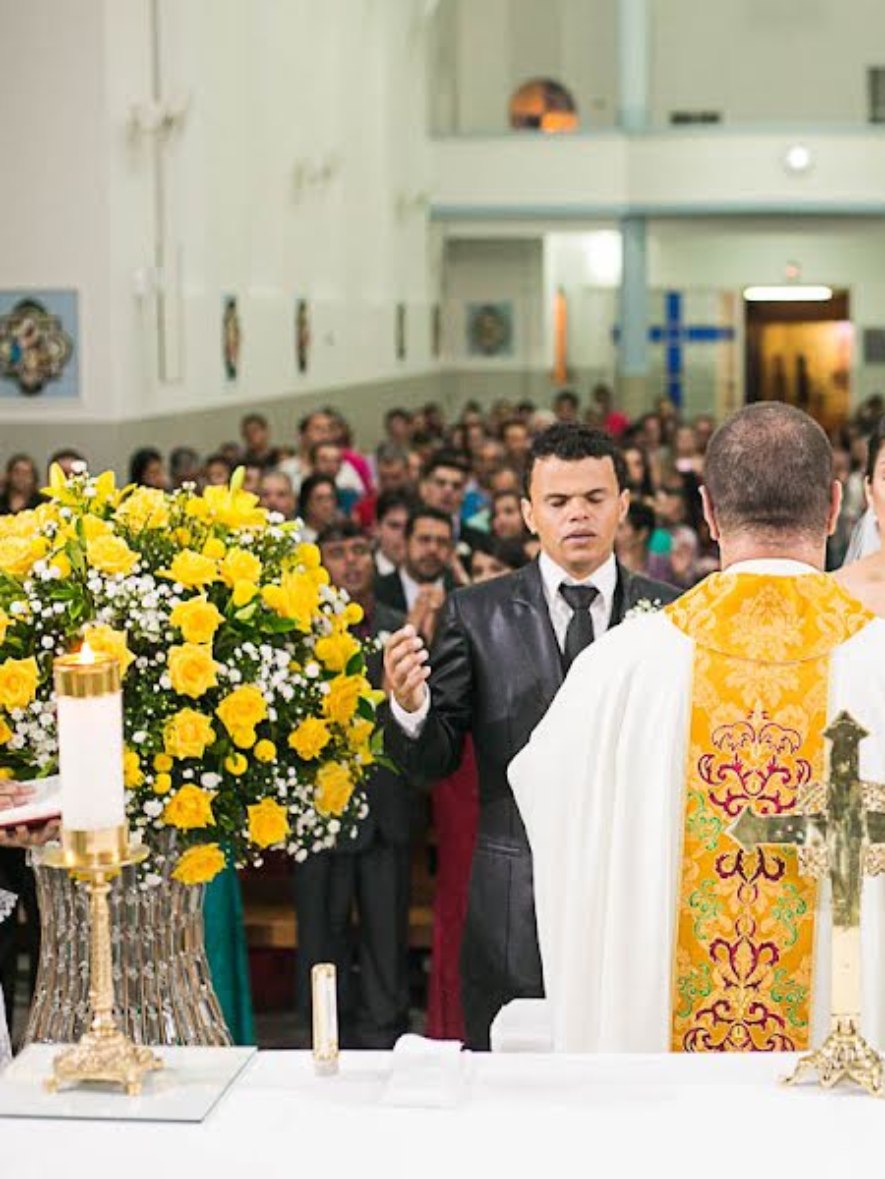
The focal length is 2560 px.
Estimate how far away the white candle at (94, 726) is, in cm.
351.2
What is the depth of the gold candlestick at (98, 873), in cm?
365.6
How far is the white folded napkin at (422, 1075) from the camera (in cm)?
365.4
